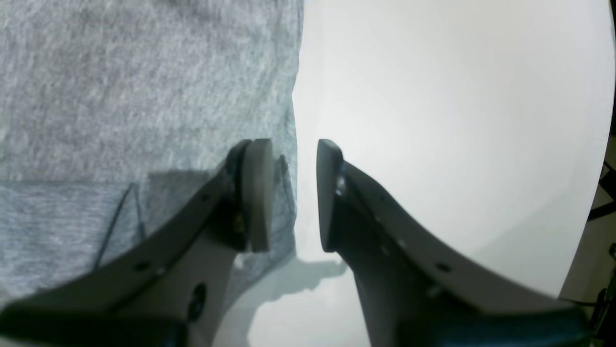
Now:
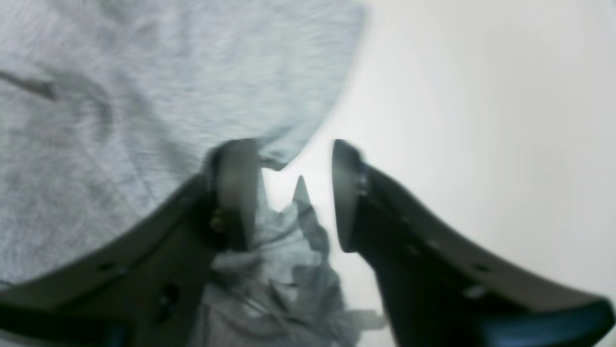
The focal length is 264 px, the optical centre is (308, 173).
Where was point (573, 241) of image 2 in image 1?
[490, 117]
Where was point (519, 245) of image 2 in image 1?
[443, 121]
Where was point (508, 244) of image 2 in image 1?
[434, 121]
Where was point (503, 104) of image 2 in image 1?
out of view
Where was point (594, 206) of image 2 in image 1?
[511, 85]
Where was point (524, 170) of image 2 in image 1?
[454, 48]
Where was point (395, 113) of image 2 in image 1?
out of view
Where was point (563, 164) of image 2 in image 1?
[490, 43]
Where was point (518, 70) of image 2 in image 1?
out of view
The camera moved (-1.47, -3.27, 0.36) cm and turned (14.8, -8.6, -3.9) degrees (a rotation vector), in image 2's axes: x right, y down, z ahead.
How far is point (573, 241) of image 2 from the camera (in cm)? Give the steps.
In image 1: (490, 117)
Lens distortion: small
With the camera's turn undone = (490, 117) rotated by (-14.8, 8.6, 3.9) degrees = (553, 199)
Parallax in y = 199 - 241 = -42 px
Pixels from centre = 199 - 173 = 26 px
Depth = (focal length * move down - pixels from centre * move ahead) / parallax = (264 * (-3.27) - 26 * 0.36) / (-42) = (-863.28 - 9.36) / (-42) = -872.64 / (-42) = 20.8 cm
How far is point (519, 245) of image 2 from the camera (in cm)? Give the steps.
In image 1: (443, 121)
Lens distortion: small
With the camera's turn undone = (443, 121) rotated by (-14.8, 8.6, 3.9) degrees = (497, 200)
Parallax in y = 200 - 245 = -45 px
Pixels from centre = 200 - 173 = 27 px
Depth = (focal length * move down - pixels from centre * move ahead) / parallax = (264 * (-3.27) - 27 * 0.36) / (-45) = (-863.28 - 9.72) / (-45) = -873 / (-45) = 19.4 cm
